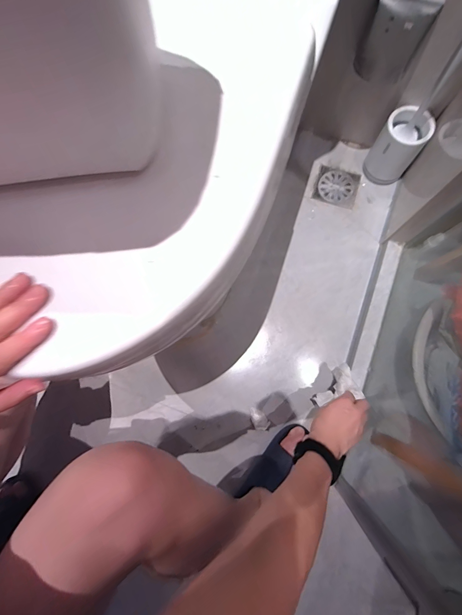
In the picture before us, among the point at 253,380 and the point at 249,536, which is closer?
the point at 249,536

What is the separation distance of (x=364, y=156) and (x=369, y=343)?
0.47m

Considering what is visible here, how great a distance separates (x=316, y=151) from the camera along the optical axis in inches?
30.36

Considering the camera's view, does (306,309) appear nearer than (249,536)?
No

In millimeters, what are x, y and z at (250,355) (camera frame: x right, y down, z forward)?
(44, 108, 671)

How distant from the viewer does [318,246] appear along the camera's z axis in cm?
71.2

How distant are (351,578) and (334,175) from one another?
2.873 ft

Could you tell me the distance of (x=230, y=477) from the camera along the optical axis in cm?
62.0

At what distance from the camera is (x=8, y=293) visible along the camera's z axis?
23.1cm

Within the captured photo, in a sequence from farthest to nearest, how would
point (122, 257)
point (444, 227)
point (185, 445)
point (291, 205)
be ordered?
point (291, 205)
point (185, 445)
point (444, 227)
point (122, 257)

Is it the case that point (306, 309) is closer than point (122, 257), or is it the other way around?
point (122, 257)

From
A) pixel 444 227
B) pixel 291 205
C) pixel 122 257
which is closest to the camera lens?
pixel 122 257

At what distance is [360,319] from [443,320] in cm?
15.6

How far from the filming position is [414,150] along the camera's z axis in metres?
0.62

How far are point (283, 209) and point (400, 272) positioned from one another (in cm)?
30.0

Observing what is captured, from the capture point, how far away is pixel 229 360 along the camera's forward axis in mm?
669

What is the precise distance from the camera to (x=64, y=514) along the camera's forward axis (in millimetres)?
238

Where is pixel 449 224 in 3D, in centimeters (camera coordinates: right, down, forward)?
(40.1, -15.3, 55.1)

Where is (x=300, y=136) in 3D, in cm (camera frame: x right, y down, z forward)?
(17.8, -43.7, 76.6)

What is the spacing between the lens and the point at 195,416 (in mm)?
652

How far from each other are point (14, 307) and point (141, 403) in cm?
48.3

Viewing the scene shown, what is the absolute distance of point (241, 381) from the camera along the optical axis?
661 millimetres

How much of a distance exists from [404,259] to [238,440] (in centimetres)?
53.5
